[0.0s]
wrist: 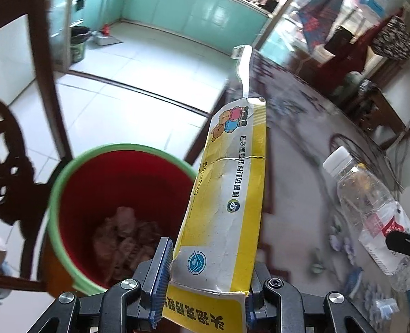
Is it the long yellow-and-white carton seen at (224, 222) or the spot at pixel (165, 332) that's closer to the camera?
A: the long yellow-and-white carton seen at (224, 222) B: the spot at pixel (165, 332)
A
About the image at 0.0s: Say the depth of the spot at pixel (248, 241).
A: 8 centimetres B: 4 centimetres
A
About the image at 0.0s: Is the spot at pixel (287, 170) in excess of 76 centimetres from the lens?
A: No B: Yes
A
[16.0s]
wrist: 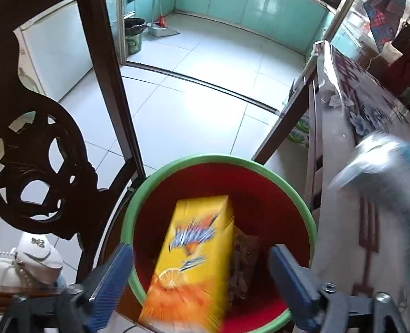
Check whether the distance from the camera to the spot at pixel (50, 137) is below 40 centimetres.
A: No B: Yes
B
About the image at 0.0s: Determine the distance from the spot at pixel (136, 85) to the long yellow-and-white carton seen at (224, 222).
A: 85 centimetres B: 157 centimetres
B
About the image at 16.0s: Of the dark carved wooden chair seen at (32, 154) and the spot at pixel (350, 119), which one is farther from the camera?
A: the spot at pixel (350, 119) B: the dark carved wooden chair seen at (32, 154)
A
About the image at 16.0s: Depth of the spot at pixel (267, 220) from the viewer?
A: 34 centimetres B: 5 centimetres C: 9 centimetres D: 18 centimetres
A
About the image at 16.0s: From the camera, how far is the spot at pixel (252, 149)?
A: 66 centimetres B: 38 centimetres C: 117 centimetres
C
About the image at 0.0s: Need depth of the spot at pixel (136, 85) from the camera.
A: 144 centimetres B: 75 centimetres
A
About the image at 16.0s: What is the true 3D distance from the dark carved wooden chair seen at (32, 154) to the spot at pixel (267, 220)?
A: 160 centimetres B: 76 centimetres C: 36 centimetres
C
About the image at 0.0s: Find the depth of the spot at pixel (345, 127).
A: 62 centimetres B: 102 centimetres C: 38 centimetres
A
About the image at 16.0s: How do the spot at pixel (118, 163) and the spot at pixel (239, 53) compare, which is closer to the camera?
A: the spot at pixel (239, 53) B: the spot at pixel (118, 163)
B
